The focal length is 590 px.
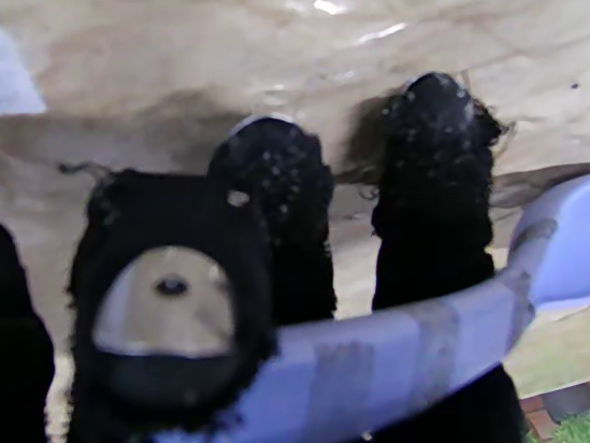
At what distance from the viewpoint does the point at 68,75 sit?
7.8 cm

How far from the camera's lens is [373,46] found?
9.1 centimetres

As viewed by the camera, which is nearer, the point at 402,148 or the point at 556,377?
the point at 402,148

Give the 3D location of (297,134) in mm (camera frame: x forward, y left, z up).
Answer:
(104, 0, 16)

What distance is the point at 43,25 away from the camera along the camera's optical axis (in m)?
0.070

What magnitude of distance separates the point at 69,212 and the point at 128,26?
0.146ft

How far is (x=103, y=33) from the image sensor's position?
2.92 inches

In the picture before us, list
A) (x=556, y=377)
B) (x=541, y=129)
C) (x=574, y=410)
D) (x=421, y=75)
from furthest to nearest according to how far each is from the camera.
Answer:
(x=574, y=410) → (x=556, y=377) → (x=541, y=129) → (x=421, y=75)

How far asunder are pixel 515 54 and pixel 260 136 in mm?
46

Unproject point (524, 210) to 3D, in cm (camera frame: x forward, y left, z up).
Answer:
(17.1, -6.4, 0.4)

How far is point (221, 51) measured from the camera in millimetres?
83

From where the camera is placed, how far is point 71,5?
0.227 ft

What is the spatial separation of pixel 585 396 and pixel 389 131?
0.590 metres

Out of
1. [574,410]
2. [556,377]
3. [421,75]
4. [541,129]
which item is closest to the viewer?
[421,75]

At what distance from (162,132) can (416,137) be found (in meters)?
0.048

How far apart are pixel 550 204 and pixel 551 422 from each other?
50.8 cm

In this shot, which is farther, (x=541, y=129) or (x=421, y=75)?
(x=541, y=129)

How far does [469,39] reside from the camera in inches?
3.78

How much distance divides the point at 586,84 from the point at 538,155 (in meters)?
0.023

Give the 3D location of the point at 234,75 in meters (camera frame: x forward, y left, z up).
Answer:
(0.087, 0.009, 0.022)

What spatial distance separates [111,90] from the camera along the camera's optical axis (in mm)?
83

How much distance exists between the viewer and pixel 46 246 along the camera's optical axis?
0.114 m
